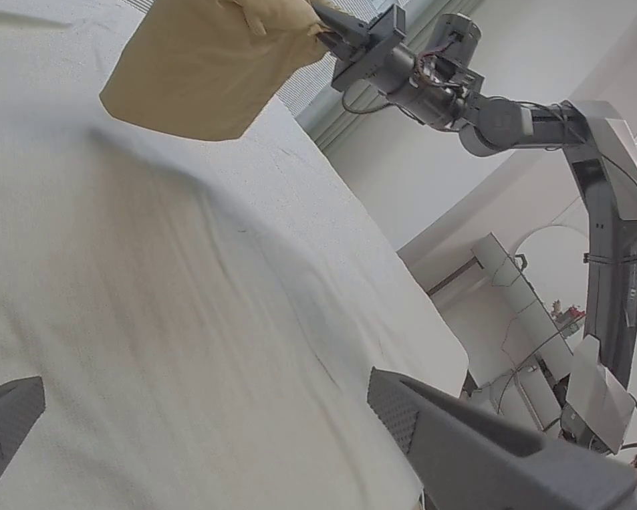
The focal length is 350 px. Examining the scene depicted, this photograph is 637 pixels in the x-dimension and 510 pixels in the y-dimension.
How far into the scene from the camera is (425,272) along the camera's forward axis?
2.608 meters

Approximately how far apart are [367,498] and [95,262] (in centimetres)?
38.7

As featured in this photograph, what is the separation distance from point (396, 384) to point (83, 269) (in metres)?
0.255

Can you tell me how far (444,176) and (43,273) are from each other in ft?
6.835

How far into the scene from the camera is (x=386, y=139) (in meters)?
2.105

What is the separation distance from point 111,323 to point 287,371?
0.696 ft

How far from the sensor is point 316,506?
30.4 cm

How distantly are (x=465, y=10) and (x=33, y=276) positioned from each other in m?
2.391

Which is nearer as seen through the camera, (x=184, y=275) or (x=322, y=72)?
(x=184, y=275)

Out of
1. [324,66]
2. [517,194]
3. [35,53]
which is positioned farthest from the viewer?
[517,194]

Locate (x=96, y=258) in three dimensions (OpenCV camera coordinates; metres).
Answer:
(-0.187, 0.007, 0.255)

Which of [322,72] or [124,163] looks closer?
[124,163]

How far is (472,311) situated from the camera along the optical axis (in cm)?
252.2

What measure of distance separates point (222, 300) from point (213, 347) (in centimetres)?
6.6

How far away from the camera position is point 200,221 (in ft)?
1.368

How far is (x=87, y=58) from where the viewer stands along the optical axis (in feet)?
1.366

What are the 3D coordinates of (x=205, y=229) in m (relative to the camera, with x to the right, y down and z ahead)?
(-0.139, -0.031, 0.417)

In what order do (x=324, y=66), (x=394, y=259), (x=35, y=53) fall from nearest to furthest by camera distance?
(x=35, y=53) → (x=394, y=259) → (x=324, y=66)

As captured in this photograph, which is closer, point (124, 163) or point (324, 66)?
point (124, 163)

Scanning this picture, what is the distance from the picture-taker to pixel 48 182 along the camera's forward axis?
245 millimetres

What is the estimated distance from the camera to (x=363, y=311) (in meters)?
0.654

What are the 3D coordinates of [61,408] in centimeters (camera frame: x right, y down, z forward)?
(-15.3, 10.6, 17.1)

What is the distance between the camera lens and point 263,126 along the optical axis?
94.6 centimetres
